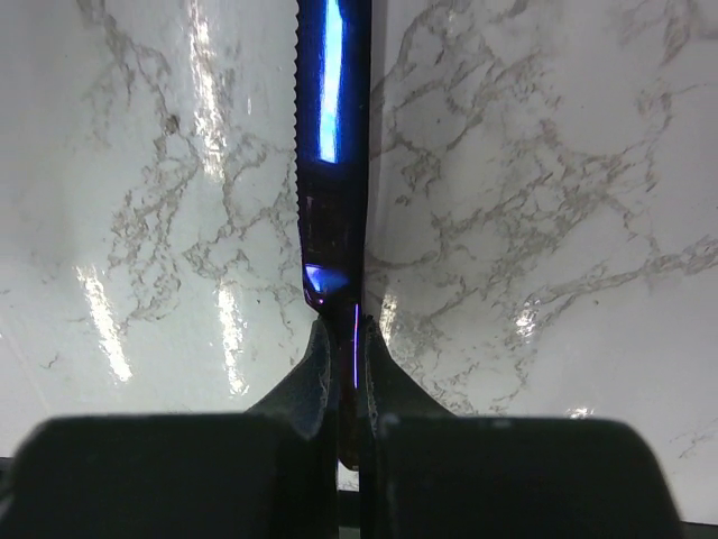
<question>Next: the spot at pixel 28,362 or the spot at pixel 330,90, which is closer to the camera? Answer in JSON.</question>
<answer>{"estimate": "spot at pixel 330,90"}</answer>
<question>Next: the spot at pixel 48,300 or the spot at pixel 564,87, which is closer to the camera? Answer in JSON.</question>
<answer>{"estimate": "spot at pixel 564,87"}</answer>
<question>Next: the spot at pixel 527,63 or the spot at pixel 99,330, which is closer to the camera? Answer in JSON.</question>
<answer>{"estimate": "spot at pixel 527,63"}</answer>
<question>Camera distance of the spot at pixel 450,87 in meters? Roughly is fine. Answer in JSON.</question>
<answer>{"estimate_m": 0.11}</answer>
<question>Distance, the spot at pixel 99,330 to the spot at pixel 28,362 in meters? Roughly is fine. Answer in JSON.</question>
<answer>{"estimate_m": 0.04}</answer>
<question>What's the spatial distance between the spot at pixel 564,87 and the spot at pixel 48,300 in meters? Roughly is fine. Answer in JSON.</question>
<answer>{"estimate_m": 0.17}</answer>
